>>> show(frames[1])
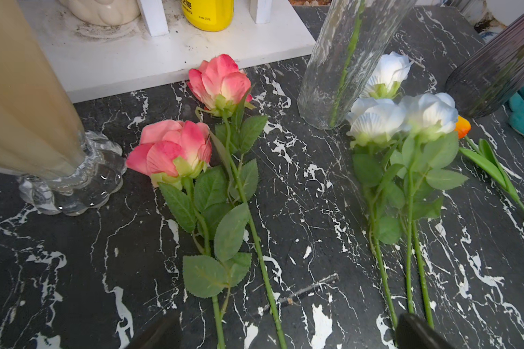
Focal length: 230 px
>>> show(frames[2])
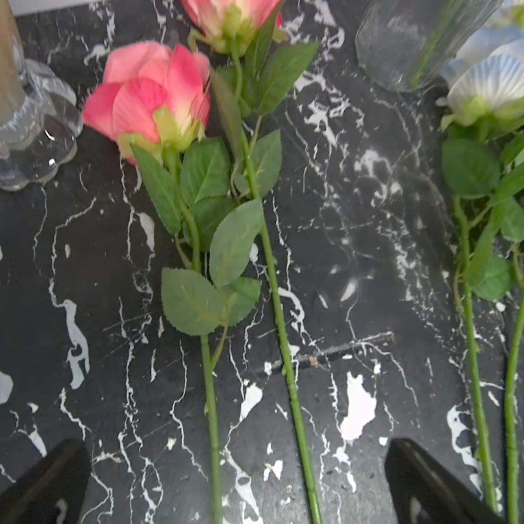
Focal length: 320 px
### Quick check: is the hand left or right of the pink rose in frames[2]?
Right

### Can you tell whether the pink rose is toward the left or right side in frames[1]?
Left

